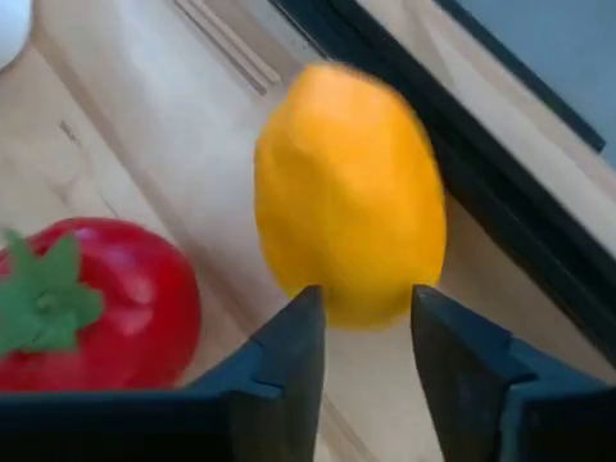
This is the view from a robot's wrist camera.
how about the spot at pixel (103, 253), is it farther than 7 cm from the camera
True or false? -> true
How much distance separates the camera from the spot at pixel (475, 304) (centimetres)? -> 14.2
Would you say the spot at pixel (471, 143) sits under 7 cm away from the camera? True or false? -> false
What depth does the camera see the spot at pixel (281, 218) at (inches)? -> 4.5
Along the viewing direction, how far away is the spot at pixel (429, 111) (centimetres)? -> 13.6
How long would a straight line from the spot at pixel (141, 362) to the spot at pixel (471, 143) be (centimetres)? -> 12.2
